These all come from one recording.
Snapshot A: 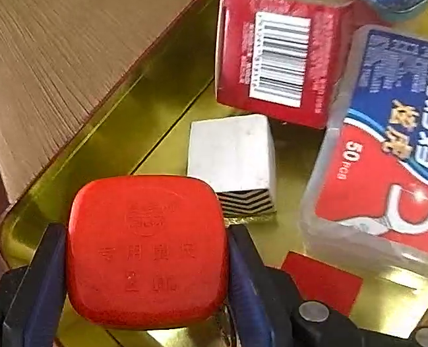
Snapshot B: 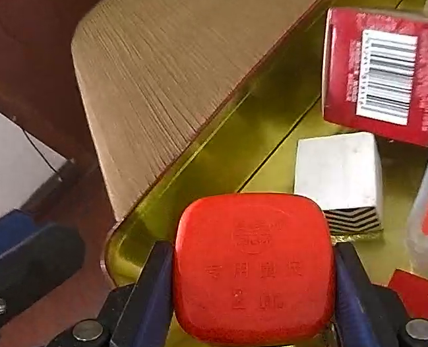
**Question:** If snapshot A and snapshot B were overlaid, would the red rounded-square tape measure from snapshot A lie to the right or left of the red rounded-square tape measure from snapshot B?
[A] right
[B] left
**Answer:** B

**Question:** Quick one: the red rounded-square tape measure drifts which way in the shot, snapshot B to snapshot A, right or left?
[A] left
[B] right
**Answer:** A

